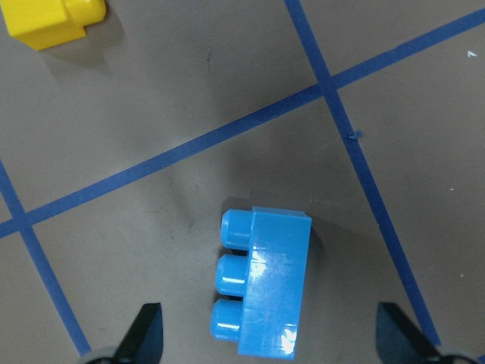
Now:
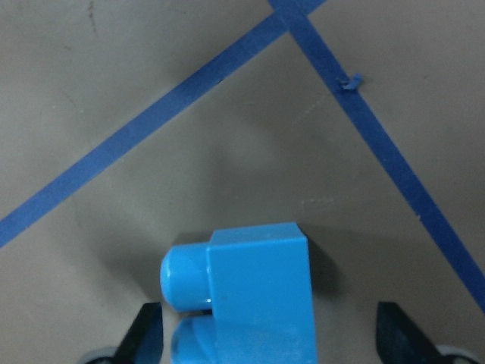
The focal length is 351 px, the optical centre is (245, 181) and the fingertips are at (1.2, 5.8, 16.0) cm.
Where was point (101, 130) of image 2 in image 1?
[198, 129]
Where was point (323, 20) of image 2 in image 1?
[346, 94]
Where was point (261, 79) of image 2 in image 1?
[301, 121]
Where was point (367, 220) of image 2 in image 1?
[347, 221]
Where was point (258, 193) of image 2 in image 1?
[285, 190]
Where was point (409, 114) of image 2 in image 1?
[385, 161]
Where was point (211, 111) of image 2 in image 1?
[266, 133]
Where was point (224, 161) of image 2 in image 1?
[268, 165]
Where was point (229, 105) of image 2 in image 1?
[278, 132]
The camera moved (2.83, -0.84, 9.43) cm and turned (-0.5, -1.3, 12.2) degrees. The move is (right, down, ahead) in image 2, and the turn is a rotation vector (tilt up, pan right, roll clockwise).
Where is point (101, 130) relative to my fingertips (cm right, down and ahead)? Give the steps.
Match in image 1: (198, 129)
Lens distortion: small
With the camera's turn undone = (198, 129) rotated by (0.5, 1.3, -12.2) degrees = (196, 136)
Shift in x = 196 - 101 = 95 px
Pixels from centre = 196 - 245 = -49 px
Depth = (focal length · move right - pixels from centre · move ahead) / shift = (351 · 2.83 - (-49) · 9.43) / 95 = (993.33 - (-462.07)) / 95 = 1455.4 / 95 = 15.3 cm
Right of the camera = (x - centre x) · depth / focal length = (101 - 245) · 15.3 / 351 = -6.3 cm
Down from the camera = (y - centre y) · depth / focal length = (130 - 181) · 15.3 / 351 = -2.2 cm
Offset = (right, down, depth) - fingertips = (-6.3, -2.2, 15.3) - (1.2, 5.8, 16.0) = (-7.5, -8.0, -0.7) cm
If I closed now, would that point be between the fingertips? no
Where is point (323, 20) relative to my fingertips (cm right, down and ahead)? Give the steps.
Match in image 1: (346, 94)
Lens distortion: small
With the camera's turn undone = (346, 94) rotated by (0.5, 1.3, -12.2) degrees = (334, 70)
Shift in y = 70 - 20 = 50 px
Pixels from centre = 70 - 181 = -111 px
Depth = (focal length · move down - pixels from centre · move ahead) / shift = (351 · (-0.84) - (-111) · 9.43) / 50 = (-294.84 - (-1046.73)) / 50 = 751.89 / 50 = 15.0 cm
Right of the camera = (x - centre x) · depth / focal length = (323 - 245) · 15.0 / 351 = 3.3 cm
Down from the camera = (y - centre y) · depth / focal length = (20 - 181) · 15.0 / 351 = -6.9 cm
Offset = (right, down, depth) - fingertips = (3.3, -6.9, 15.0) - (1.2, 5.8, 16.0) = (2.1, -12.7, -1.0) cm
If I closed now, would that point be between the fingertips? no
